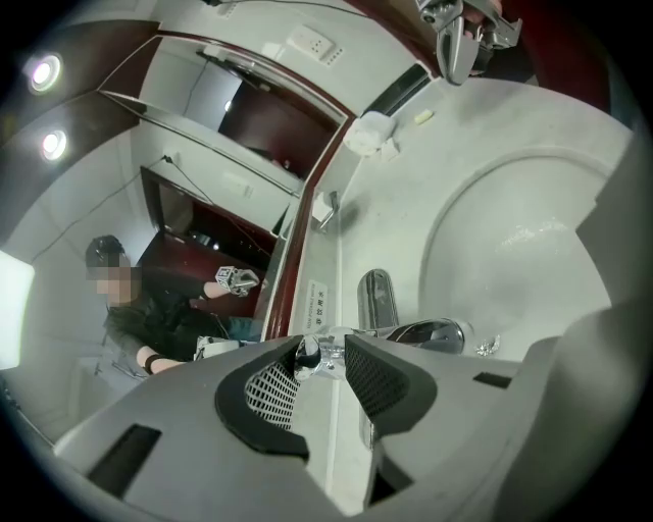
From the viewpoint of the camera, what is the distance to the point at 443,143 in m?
0.228

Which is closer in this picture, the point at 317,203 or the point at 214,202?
the point at 317,203

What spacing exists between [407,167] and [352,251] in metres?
0.234

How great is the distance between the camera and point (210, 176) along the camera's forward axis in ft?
2.267

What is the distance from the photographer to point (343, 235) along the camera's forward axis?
40.4cm

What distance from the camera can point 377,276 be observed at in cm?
25.3

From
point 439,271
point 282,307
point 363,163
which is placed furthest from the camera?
point 363,163

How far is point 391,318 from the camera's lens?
19.8cm

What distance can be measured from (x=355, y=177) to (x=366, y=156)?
0.099 meters

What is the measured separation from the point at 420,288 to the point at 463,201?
0.153 metres

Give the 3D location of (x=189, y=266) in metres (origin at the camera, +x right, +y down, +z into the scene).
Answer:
(-1.244, 0.070, 1.162)

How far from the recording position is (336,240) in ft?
1.301

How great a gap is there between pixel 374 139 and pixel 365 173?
4.61 inches

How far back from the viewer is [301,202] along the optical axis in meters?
0.385

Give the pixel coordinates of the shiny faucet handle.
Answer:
[303, 355]

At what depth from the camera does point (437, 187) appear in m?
0.217

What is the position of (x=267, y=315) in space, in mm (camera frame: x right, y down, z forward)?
(-83, 84, 213)

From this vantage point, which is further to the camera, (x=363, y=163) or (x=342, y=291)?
(x=363, y=163)
